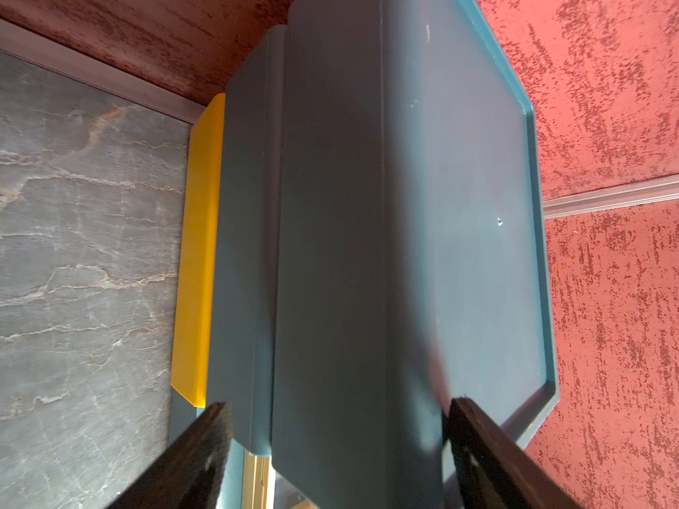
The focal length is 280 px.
Point [347, 275] sits 3.8 in from the camera.
The z-distance from the camera to point [560, 227] is 24.2 in.
How much farther point [496, 397] is than point [408, 254] from the camera: 1.8 in.
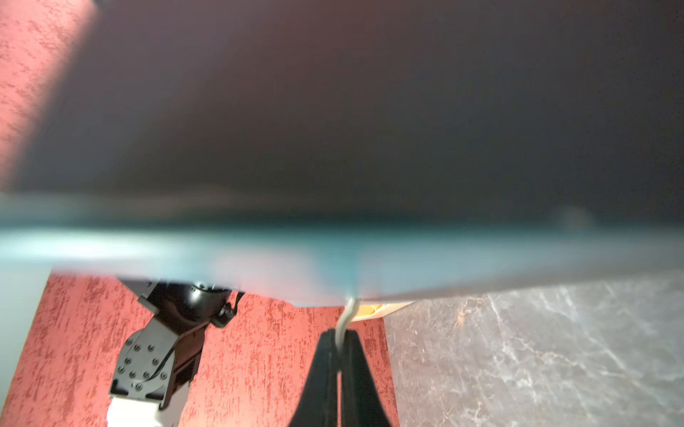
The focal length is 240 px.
Point [580, 318] sits 5.2 in from the camera.
The z-distance from the camera to point [283, 316] is 26.4 in.
How much farther point [82, 388] is than point [337, 382] from the camera: 20.5 in.
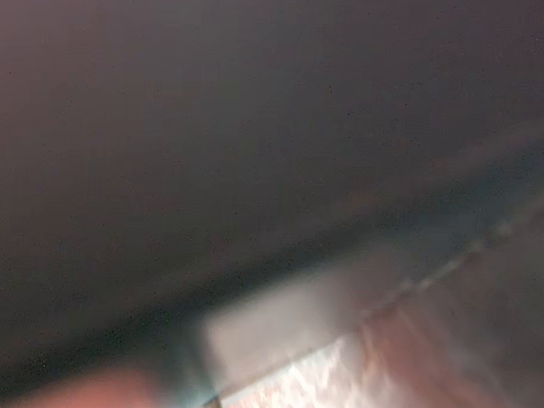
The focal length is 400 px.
Point [364, 348] sits 3.7 in from the camera.
The z-distance from the camera to point [459, 332] is 2.7 in.
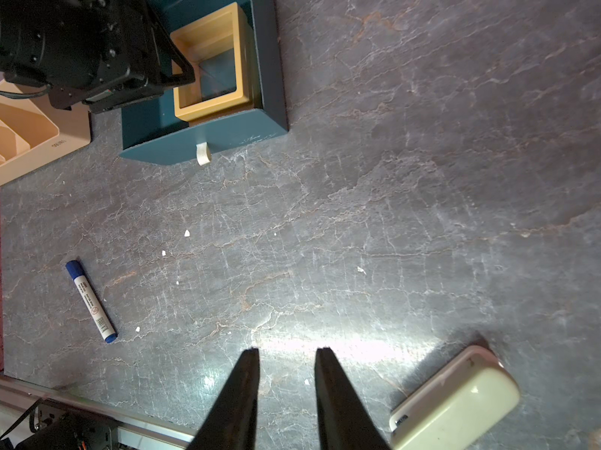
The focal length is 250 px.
Point [557, 267] sits 8.1 in from the camera.
The z-distance from the camera to point [346, 416] is 2.5 in.
